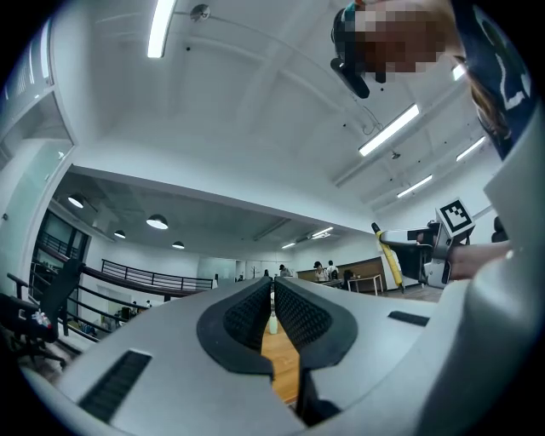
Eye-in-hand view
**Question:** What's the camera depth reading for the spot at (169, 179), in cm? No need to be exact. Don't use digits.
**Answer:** one hundred thirty centimetres

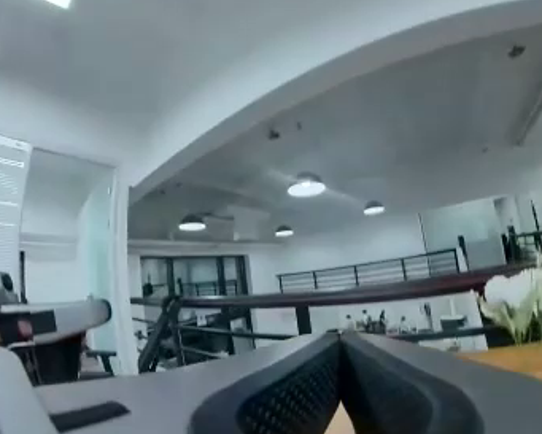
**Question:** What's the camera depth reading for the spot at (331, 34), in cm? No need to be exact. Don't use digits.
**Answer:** one hundred fourteen centimetres

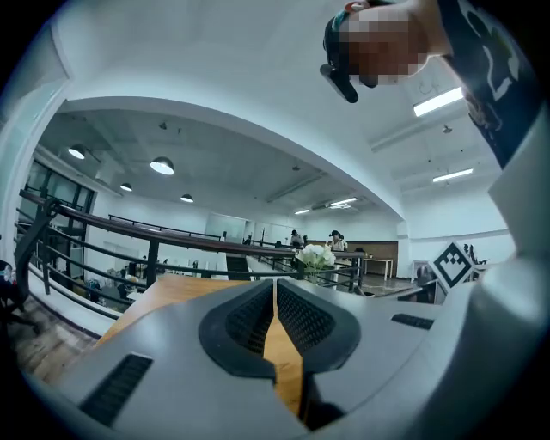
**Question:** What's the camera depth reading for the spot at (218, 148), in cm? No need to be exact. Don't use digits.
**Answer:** three hundred forty-five centimetres

